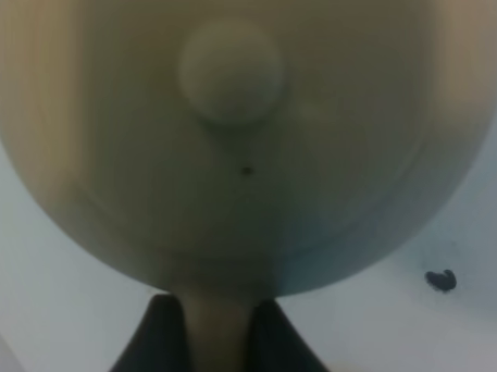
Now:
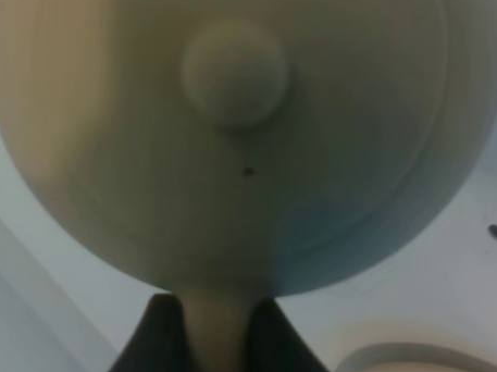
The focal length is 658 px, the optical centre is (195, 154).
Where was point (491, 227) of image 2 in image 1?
[427, 274]
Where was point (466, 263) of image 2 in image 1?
[400, 309]
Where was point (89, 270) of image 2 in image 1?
[12, 285]
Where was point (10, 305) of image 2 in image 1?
out of view
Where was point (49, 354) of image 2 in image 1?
out of view
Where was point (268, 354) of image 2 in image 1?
on the gripper
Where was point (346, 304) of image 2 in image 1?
hidden
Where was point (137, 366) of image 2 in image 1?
on the gripper
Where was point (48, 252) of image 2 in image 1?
out of view
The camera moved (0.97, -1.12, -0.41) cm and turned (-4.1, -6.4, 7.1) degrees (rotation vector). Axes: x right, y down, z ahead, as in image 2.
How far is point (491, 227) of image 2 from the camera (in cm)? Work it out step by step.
Match in image 1: (427, 274)
Lens distortion: small
With the camera's turn undone = (427, 274) rotated by (4.1, 6.4, -7.1) degrees = (522, 195)
Shift in y = 195 - 227 = -32 px
Pixels from centre = 195 - 154 = 41 px
Depth = (focal length * move down - pixels from centre * move ahead) / shift = (658 * (-1.12) - 41 * (-0.41)) / (-32) = (-736.96 - (-16.81)) / (-32) = -720.15 / (-32) = 22.5 cm
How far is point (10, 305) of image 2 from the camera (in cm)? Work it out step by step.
Match in image 1: out of view, so can't triangulate
Estimated depth ~ 38.9 cm
